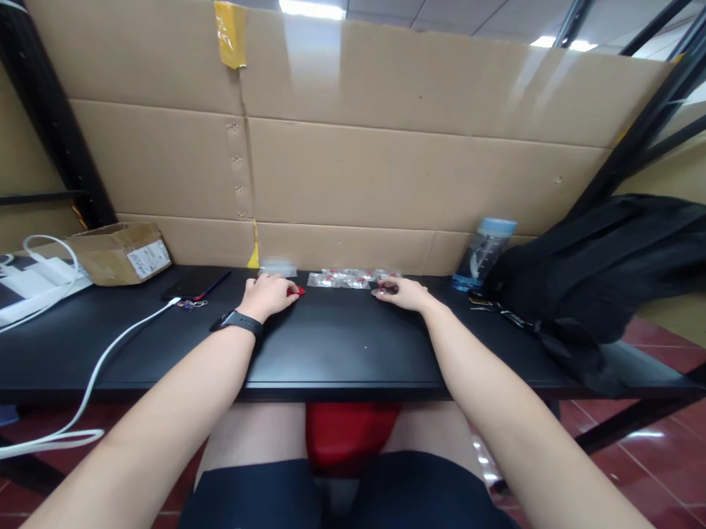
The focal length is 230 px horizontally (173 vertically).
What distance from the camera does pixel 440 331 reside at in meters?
0.385

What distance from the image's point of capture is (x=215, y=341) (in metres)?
0.292

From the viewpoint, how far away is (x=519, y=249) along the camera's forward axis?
2.045 feet

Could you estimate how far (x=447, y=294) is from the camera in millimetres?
658

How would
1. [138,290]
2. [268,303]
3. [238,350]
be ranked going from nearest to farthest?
[238,350], [268,303], [138,290]

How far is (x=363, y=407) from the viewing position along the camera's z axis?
0.521 m

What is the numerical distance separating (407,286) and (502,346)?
0.839ft

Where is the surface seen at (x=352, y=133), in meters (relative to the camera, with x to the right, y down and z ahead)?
(-0.002, -0.355, 0.467)

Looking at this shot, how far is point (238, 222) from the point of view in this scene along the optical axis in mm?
547

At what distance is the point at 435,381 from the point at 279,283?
0.329 m

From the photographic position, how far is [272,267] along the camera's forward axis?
0.599 meters

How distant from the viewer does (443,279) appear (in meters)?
0.698

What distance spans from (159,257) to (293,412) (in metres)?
0.525

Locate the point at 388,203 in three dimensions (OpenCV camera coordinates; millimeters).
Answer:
(84, -198, 566)

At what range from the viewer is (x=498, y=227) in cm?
54.4

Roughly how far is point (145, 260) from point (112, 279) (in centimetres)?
7.4

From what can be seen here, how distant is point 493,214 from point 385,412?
2.226ft

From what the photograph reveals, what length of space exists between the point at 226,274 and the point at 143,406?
0.401m

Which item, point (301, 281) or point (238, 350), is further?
point (301, 281)

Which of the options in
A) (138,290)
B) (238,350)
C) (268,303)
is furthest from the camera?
(138,290)

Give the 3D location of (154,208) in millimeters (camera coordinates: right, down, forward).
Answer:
(-461, -172, 503)

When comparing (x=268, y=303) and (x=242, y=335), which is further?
(x=268, y=303)
